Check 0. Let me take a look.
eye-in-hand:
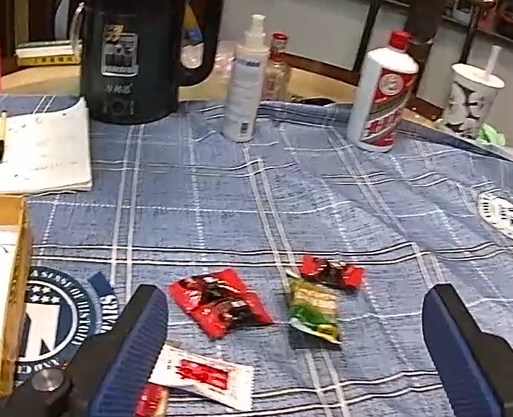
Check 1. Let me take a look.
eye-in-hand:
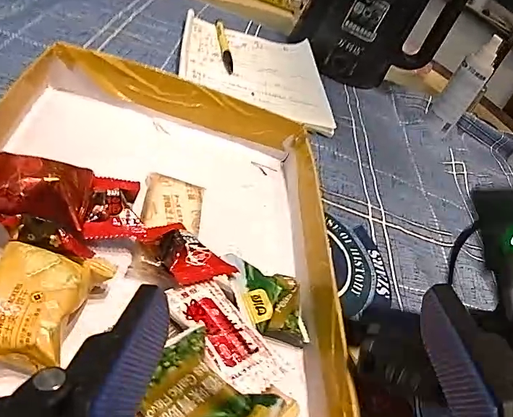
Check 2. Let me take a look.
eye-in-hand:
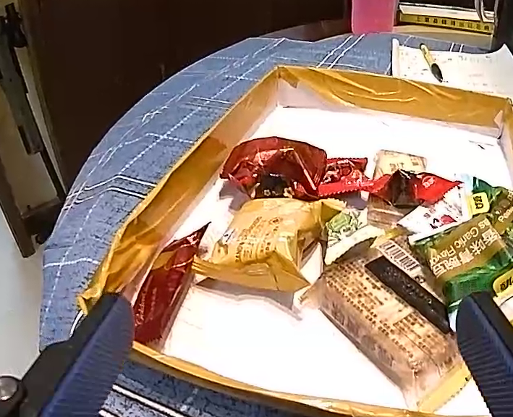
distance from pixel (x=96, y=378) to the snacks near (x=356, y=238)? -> roughly 6.4in
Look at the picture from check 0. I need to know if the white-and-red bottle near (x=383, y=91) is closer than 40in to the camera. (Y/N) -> Y
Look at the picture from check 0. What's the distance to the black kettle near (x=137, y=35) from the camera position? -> The camera is 20.9in from the black kettle near (x=137, y=35).
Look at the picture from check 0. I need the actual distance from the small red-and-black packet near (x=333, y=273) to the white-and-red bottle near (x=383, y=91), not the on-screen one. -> About 12.4in.
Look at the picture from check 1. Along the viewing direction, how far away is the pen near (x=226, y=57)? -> Somewhere near 19.2in.
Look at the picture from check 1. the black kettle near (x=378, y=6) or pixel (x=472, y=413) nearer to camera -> It's pixel (x=472, y=413).
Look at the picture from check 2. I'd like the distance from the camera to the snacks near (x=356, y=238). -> 8.9in.
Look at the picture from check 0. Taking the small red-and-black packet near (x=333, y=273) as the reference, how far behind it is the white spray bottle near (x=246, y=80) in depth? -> By about 6.1in.
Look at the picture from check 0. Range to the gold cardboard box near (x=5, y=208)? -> 14.6in from the camera.
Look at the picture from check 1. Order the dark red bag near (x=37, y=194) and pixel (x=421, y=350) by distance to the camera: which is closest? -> Pixel (x=421, y=350) is closer to the camera.
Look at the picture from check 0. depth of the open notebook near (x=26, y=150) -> Close to 19.5in.
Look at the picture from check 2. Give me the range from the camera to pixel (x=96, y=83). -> Roughly 49.6in from the viewpoint.
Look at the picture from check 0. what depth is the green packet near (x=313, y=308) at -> It's roughly 13.8in from the lens.
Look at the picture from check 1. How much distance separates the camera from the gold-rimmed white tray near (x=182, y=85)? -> Around 13.8in.
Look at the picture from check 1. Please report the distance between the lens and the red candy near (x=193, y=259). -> Maybe 9.4in.
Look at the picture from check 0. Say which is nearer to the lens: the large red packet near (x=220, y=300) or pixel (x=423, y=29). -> Going with the large red packet near (x=220, y=300).
